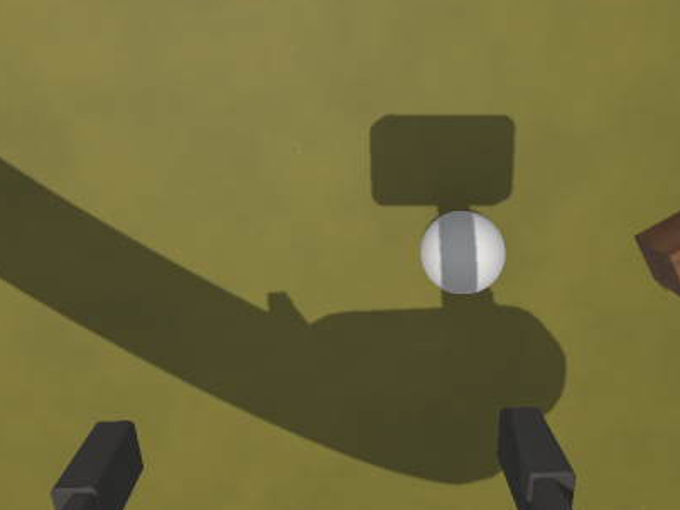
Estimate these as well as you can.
1. Estimate, in the real 3D scene, the distance from the ball seen at (463,252) to the point at (73,338). In centimetres, please. Answer in a sentence.
That's roughly 21.2 cm.
2. Estimate, in the real 3D scene, the distance from the point at (432,26) to the point at (449,112). In centimetres, please. Answer in a sentence.
That's roughly 4.0 cm.
3. Estimate, in the real 3D scene, the distance from the point at (142,480) to the point at (166,86). In centimetres, please. Answer in a sentence.
That's roughly 23.2 cm.
4. Estimate, in the real 3D scene, the distance from the point at (196,242) to the point at (579,396). In centimetres, please. Answer in a sentence.
That's roughly 23.4 cm.
5. Find the depth of the point at (579,396). In centimetres, please. Tell me briefly.
29.5 cm or so.
6. the depth at the ball seen at (463,252) in centimetres? Answer in a sentence.
I'd say 22.0 cm.
